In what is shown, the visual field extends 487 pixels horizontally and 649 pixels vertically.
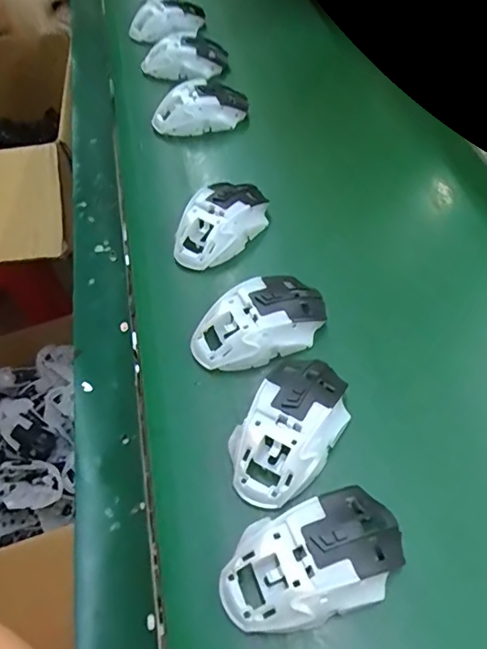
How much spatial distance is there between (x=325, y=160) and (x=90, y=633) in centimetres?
54.1

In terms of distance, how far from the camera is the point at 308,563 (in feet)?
0.990

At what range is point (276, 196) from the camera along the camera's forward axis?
2.031ft

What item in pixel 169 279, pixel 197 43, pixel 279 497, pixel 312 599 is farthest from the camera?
pixel 197 43

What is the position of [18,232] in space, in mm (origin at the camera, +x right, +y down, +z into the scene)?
(-330, -135, 751)

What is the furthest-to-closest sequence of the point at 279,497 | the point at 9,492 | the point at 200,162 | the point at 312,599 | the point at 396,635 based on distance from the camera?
1. the point at 9,492
2. the point at 200,162
3. the point at 396,635
4. the point at 279,497
5. the point at 312,599

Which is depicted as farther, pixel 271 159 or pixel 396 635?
pixel 271 159

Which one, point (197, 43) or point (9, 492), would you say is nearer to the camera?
point (197, 43)

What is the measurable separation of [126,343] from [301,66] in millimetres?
497

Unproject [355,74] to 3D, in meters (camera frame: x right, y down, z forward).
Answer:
(0.154, -0.343, 0.703)

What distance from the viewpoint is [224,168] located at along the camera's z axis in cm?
61.3

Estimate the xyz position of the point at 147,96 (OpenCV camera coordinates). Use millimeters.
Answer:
(-125, -299, 672)

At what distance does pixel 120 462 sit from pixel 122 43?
62.6 centimetres

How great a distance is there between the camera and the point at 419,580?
0.405m

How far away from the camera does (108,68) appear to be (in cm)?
72.4

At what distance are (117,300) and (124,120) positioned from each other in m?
0.284

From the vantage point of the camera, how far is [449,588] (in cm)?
40.1

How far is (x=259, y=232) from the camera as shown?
0.508m

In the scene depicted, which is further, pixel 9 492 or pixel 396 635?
pixel 9 492

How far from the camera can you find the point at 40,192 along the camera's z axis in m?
0.741

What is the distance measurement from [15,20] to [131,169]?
461mm

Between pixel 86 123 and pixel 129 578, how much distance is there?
1.688 ft

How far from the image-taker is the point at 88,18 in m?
0.857
